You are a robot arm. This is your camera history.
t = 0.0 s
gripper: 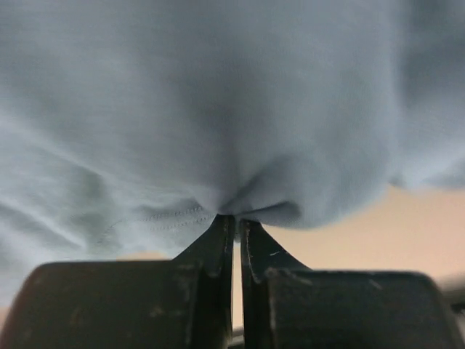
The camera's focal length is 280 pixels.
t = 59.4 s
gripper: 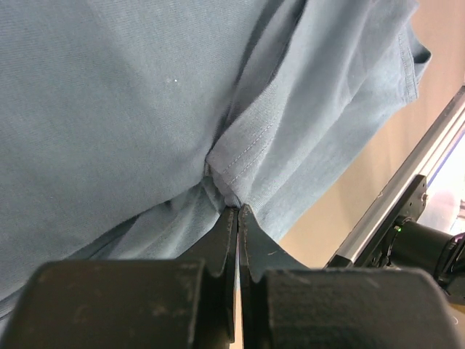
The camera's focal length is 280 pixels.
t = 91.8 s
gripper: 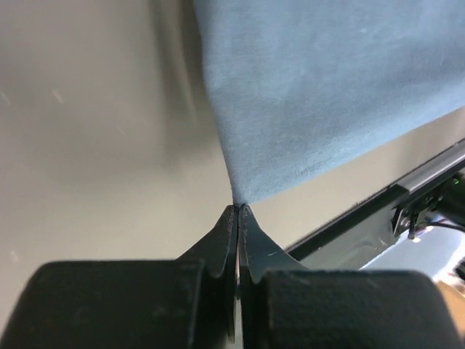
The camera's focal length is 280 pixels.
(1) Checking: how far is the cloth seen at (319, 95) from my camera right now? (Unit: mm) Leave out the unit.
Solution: 160
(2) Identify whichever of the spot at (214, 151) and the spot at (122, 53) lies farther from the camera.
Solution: spot at (214, 151)
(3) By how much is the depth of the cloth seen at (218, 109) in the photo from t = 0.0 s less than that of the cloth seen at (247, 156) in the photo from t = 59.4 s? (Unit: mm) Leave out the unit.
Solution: 41
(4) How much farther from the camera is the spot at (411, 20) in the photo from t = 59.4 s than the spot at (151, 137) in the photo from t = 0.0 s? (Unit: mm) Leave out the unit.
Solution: 150
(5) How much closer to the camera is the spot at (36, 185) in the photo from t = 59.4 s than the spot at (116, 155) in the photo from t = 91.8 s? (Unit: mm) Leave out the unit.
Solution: 44
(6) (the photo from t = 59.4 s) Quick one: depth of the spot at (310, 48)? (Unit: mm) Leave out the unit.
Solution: 163
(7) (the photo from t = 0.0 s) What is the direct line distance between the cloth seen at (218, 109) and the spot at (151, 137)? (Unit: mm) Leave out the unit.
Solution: 29
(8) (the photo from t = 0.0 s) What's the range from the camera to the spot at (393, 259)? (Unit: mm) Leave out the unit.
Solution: 166
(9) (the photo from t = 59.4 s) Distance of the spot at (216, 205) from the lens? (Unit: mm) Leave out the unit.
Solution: 160
